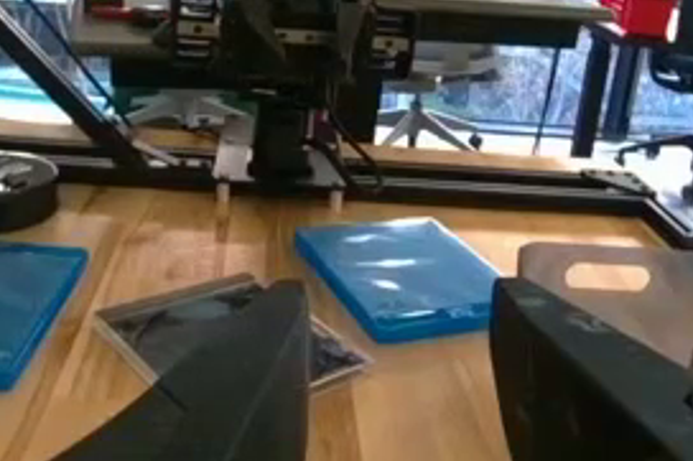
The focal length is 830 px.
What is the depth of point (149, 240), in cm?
67.1
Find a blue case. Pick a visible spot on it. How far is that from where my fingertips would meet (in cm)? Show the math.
Where the fingertips would meet: at (406, 312), depth ≈ 10.9 cm
Blue case: at (408, 278), depth ≈ 62.1 cm
Ahead = object depth − fingertip depth = 62.1 − 10.9 = 51.2 cm
Right of the fingertips ≈ 5.1 cm
Down from the fingertips ≈ 6.2 cm
Straight-line distance = √(ahead² + right² + down²) = √(51.2² + 5.1² + 6.2²) = 51.8 cm
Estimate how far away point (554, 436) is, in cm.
8.3
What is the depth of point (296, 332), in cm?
9.1
